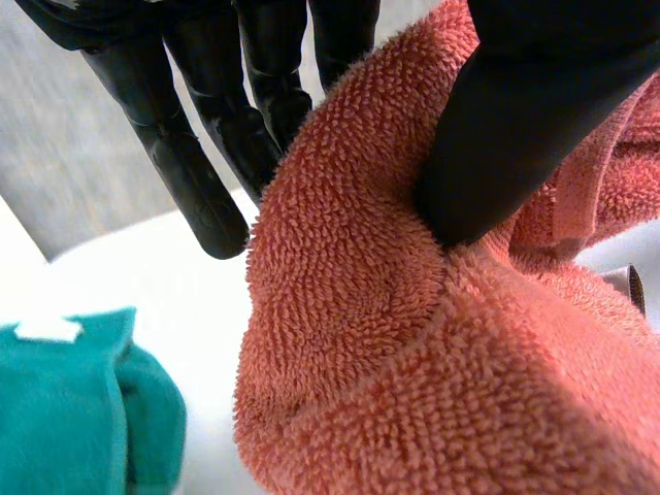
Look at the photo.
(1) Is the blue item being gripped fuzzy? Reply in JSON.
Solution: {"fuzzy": true, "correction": "the gripped item is coral red, not blue"}
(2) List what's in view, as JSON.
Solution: ["black robotic fingers", "coral red towel", "teal cloth", "white table"]
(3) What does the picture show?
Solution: Black robotic fingers are gripping a coral red towel over a white surface, with a teal cloth to the left.
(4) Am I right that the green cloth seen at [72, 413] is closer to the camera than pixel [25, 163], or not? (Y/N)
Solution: Y
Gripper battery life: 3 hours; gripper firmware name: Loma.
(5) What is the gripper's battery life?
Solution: The gripper's battery life is 3 hours.
